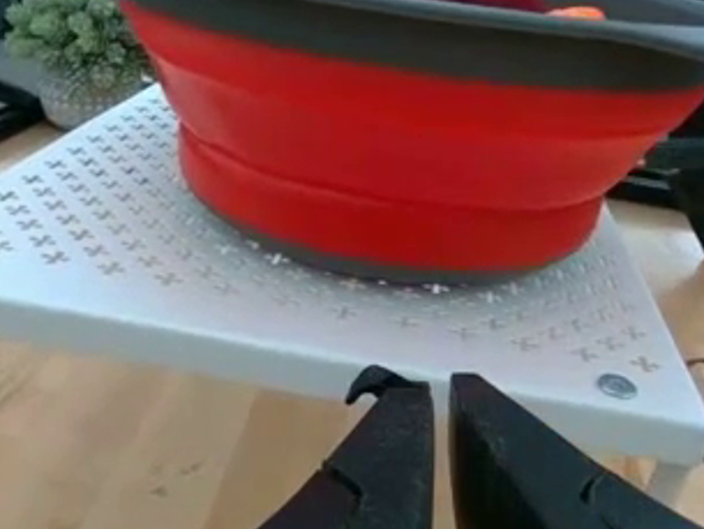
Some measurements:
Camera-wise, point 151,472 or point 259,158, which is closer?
point 259,158
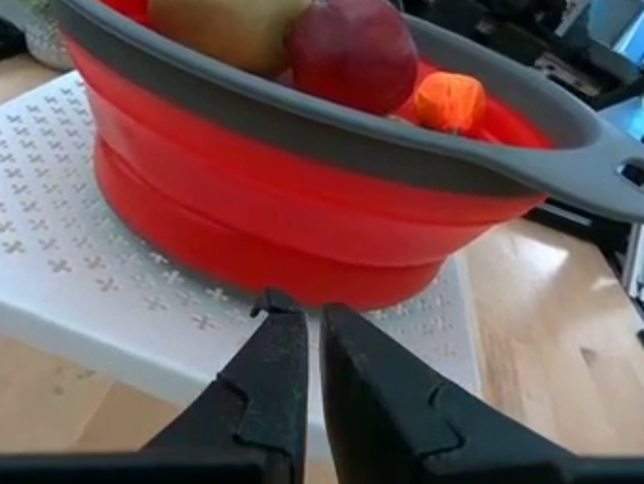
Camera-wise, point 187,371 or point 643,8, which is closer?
point 187,371
